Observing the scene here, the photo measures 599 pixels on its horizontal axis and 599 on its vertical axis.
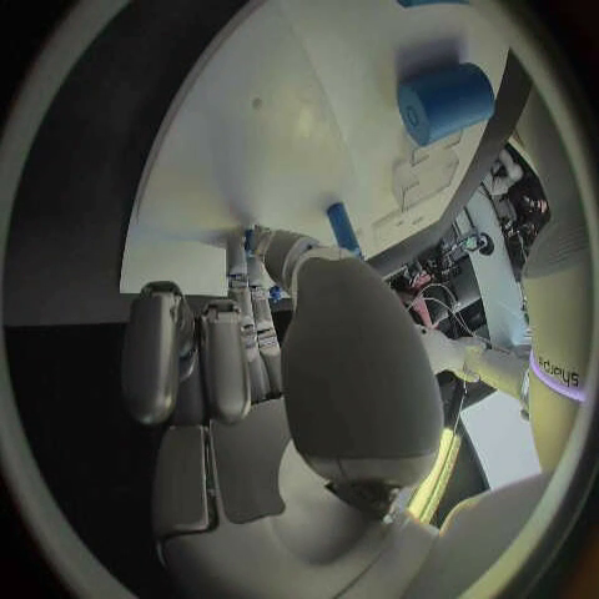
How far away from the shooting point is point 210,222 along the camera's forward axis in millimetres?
103

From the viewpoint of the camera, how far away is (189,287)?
0.603ft

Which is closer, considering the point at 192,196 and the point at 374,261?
the point at 192,196

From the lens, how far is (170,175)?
0.062 metres

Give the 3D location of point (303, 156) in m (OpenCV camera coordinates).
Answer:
(0.005, -0.070, 0.089)

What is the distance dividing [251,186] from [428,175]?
0.155 metres

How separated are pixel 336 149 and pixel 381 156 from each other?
0.147 ft

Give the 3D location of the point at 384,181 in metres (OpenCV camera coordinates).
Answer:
(0.085, -0.090, 0.132)

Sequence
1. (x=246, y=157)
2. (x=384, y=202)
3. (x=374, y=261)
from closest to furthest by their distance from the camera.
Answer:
(x=246, y=157) → (x=384, y=202) → (x=374, y=261)

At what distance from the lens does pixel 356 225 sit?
192mm

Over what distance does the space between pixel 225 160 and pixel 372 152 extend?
102 millimetres

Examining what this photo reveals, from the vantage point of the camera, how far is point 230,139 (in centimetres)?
6.3

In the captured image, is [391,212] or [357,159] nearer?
[357,159]

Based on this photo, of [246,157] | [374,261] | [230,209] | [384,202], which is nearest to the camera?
[246,157]

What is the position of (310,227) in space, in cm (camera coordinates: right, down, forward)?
(1.5, -5.6, 16.0)

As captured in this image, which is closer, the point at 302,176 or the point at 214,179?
the point at 214,179

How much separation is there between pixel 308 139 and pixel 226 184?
0.171ft

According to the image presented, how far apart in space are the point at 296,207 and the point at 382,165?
0.080 meters

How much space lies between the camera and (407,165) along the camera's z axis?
0.108m

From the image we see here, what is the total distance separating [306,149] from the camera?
0.278 ft

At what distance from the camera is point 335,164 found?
0.101 metres

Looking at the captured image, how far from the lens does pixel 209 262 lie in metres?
0.157

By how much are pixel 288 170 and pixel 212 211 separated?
5.4 centimetres
